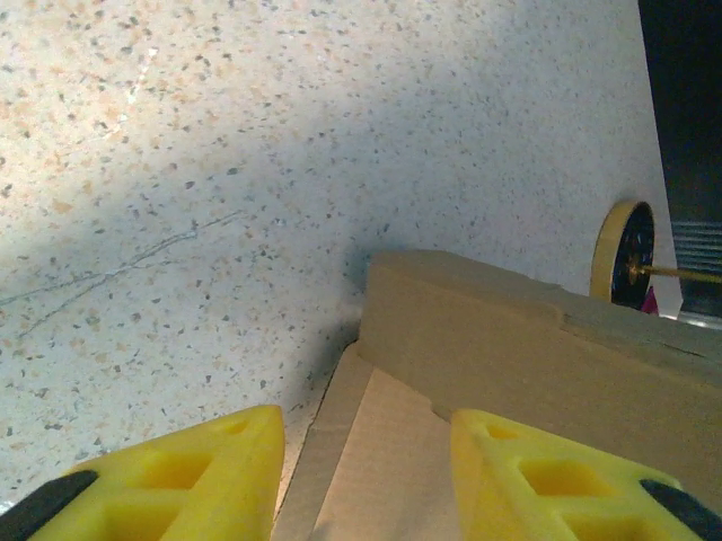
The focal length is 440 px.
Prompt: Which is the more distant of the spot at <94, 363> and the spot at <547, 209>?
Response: The spot at <547, 209>.

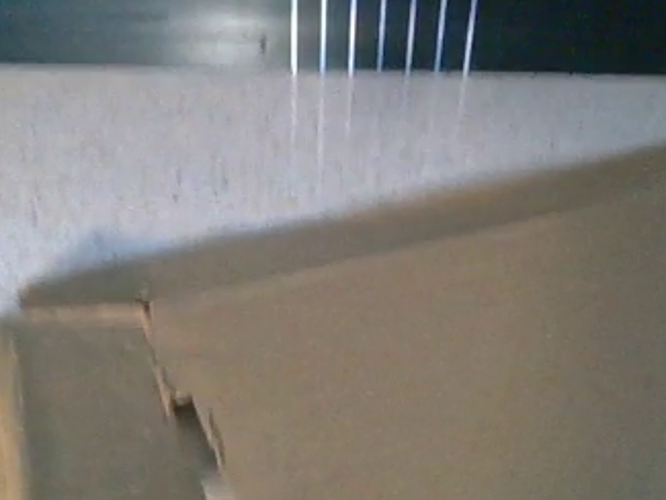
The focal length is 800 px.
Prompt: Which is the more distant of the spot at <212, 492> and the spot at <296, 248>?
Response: The spot at <296, 248>.

